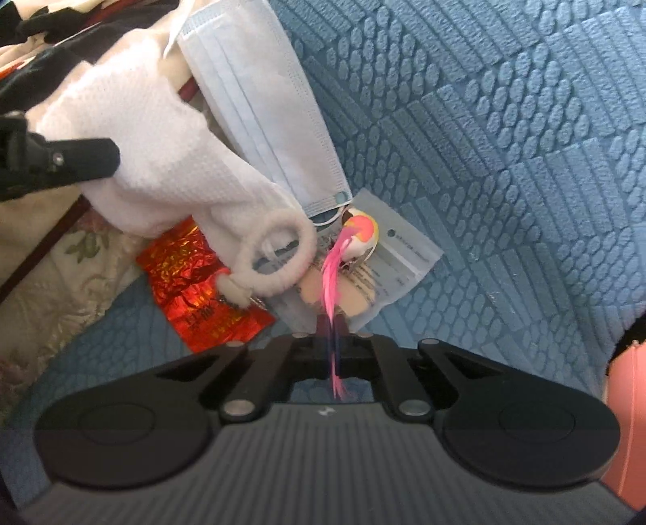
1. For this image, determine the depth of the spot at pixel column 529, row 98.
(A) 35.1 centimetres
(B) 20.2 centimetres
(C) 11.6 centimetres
C
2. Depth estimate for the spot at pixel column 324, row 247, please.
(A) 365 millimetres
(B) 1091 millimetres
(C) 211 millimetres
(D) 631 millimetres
C
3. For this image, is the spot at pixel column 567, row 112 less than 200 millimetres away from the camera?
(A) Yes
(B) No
A
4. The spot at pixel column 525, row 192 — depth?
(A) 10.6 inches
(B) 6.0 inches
B
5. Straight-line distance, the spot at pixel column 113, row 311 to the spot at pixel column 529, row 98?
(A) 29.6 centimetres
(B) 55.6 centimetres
A
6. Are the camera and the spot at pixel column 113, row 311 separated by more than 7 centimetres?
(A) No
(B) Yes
B
